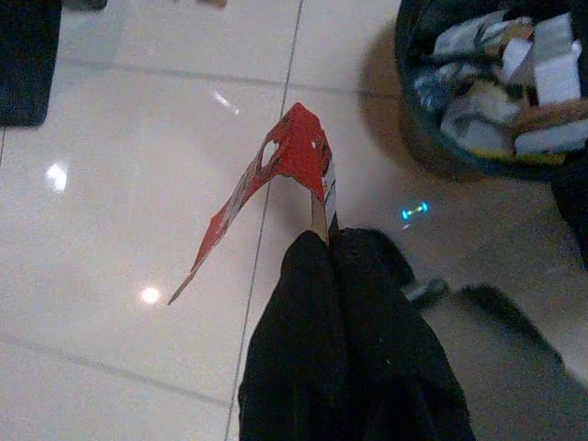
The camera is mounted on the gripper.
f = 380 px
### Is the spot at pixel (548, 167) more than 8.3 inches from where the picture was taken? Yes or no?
yes

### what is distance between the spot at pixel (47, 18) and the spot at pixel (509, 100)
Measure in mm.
731 millimetres

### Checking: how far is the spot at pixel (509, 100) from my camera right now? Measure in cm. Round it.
40 centimetres

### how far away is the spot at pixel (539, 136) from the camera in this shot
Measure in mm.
374 millimetres

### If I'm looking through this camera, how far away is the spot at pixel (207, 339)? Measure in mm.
653 millimetres

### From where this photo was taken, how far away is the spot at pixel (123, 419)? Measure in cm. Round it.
70 centimetres

